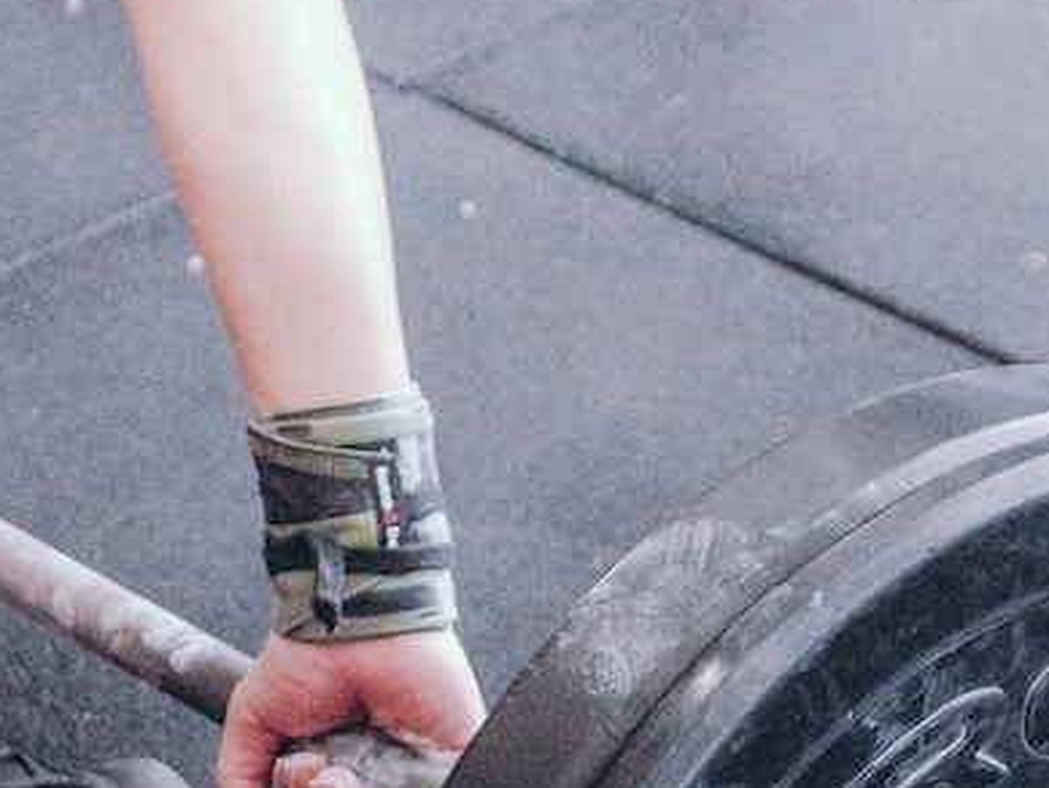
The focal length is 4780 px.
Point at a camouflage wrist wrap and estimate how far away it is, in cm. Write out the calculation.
Location: (354, 519)
Edge pixels: (341, 408), (368, 638)
Apparent size = sqrt((368 - 341)^2 + (638 - 408)^2) = 232 px
Actual size: about 9.1 cm
Depth = focal length * actual size / apparent size = 4780 * 9.1 / 232 = 187.5 cm
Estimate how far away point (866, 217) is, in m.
2.941
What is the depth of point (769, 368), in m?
2.789
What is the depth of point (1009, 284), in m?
2.858
